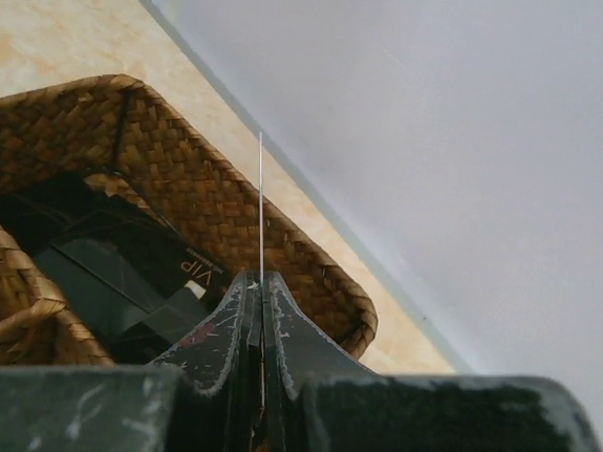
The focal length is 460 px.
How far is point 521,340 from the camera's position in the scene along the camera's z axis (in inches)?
12.21

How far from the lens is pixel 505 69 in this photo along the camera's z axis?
0.263 meters

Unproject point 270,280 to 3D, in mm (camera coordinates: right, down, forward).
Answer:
(-10, 16, 136)

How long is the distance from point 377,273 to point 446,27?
6.93 inches

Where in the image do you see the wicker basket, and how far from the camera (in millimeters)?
(185, 177), 254 millimeters

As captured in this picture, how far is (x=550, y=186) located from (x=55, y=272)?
0.276m

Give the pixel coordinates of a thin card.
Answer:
[260,209]

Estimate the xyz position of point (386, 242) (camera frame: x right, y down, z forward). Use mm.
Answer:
(65, 13, 357)

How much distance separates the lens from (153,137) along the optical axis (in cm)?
25.3

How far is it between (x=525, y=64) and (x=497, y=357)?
0.194 m

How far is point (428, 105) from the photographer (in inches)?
11.82

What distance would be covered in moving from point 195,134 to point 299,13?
0.538 feet

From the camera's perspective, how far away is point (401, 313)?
33.8 cm

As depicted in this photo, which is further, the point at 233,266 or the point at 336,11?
the point at 336,11

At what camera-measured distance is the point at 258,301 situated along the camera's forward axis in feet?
0.385

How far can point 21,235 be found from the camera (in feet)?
0.742

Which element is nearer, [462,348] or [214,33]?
[462,348]

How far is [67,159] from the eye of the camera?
25.3cm

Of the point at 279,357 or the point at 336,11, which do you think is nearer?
the point at 279,357
